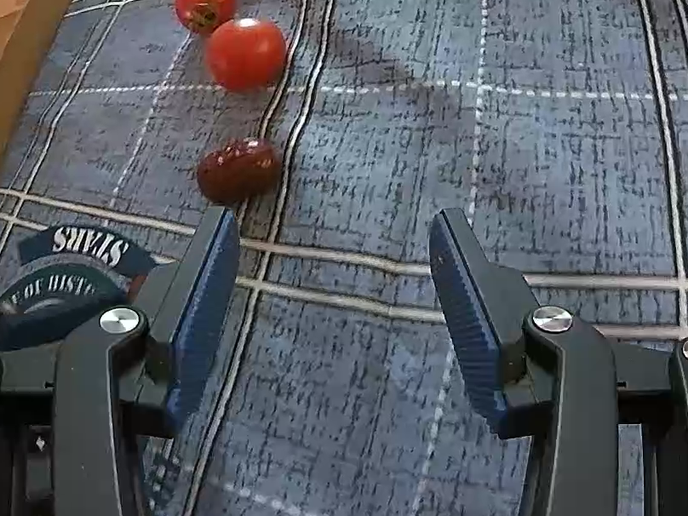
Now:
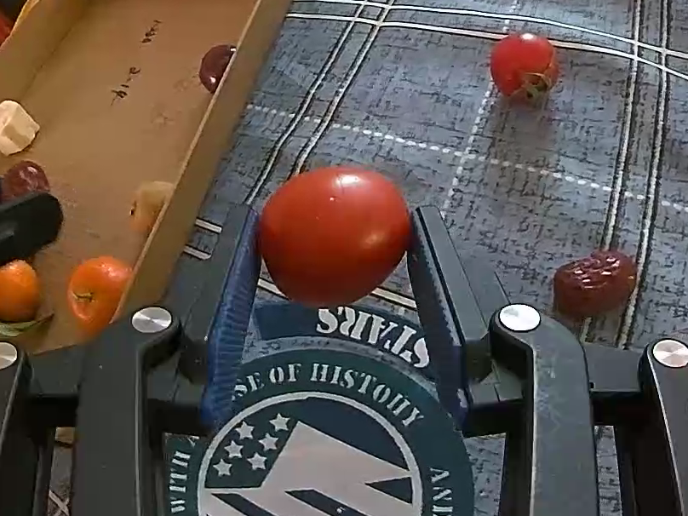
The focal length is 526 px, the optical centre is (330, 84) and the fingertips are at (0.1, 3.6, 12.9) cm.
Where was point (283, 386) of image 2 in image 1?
[32, 298]
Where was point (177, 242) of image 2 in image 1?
out of view
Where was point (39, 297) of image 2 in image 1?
out of view
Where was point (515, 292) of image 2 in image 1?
[184, 191]
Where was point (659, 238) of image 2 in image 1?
[316, 122]
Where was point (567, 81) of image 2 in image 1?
[253, 6]
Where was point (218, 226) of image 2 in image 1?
[6, 189]
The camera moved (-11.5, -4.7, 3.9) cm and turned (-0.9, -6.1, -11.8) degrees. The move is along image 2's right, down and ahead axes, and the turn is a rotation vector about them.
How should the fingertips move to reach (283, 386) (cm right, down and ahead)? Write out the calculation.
Same point in image 1: (32, 298)
Lens distortion: too large to triangulate
Estimated depth ~ 17.7 cm
Right of the camera ~ -1.8 cm
Down from the camera ~ 11.5 cm
Offset = (right, down, depth) - fingertips = (-1.8, 11.5, 17.7) - (0.1, 3.6, 12.9) = (-1.9, 7.9, 4.8) cm
If I closed now, would that point be between the fingertips? no
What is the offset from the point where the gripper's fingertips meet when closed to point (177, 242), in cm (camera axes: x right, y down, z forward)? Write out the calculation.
Same point in image 1: out of view, so can't triangulate
Estimated depth ~ 22.3 cm
Right of the camera ~ -6.9 cm
Down from the camera ~ 7.1 cm
Offset = (right, down, depth) - fingertips = (-6.9, 7.1, 22.3) - (0.1, 3.6, 12.9) = (-7.0, 3.5, 9.4) cm
If I closed now, would that point be between the fingertips? no
